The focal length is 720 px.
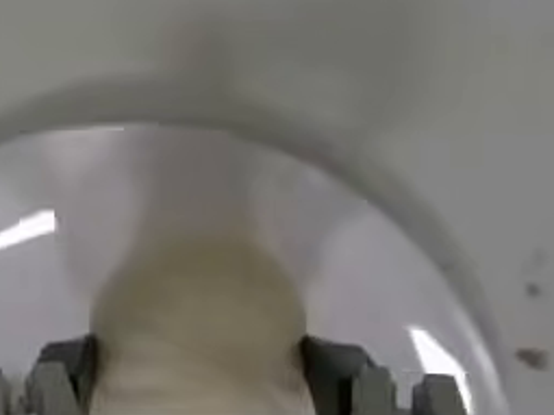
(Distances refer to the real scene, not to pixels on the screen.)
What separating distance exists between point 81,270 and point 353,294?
0.362ft

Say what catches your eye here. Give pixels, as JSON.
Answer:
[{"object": "pale bun", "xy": [200, 327]}]

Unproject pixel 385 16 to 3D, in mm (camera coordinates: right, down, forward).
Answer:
(47, -86, 331)

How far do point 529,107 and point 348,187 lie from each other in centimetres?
9.5

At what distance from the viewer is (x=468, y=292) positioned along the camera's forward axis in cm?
33.7

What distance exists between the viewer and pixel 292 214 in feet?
0.960

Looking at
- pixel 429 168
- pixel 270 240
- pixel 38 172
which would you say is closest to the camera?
pixel 38 172

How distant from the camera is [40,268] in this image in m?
0.274

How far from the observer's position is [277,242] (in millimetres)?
295

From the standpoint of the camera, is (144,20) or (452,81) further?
(452,81)

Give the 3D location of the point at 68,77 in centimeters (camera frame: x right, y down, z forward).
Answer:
(-8.7, -5.4, 29.1)

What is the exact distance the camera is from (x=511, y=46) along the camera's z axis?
347 millimetres

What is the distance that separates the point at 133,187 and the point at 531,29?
7.90 inches

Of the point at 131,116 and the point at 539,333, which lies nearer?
the point at 131,116

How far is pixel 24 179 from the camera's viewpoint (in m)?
0.265

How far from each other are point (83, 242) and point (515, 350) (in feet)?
0.651

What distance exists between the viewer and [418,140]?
0.333 metres

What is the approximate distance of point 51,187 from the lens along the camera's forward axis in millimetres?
269
